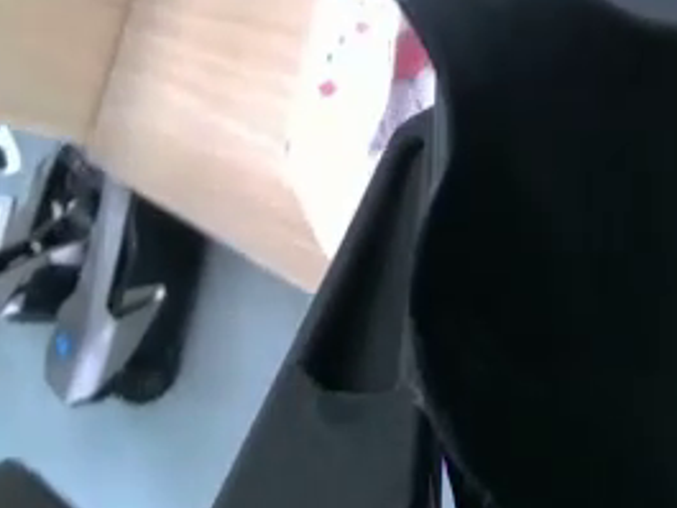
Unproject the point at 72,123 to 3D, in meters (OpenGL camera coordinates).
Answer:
(-0.241, 0.123, -0.834)

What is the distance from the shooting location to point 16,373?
2621mm

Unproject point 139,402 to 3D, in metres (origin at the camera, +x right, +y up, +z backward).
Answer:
(-0.434, -0.330, -2.061)

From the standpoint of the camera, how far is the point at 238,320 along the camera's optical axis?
190.0 cm

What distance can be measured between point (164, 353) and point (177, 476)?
0.869ft

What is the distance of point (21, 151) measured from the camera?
2.873m

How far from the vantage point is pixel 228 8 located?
0.710 m

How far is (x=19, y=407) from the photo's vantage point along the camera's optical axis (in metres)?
2.562

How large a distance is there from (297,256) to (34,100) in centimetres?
35.5

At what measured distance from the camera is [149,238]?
193.8 centimetres

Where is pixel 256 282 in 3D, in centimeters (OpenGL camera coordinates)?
(-16.4, -5.7, -187.2)

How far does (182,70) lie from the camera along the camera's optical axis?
748 millimetres

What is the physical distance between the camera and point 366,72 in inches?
19.79

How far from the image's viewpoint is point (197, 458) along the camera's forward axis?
1914mm
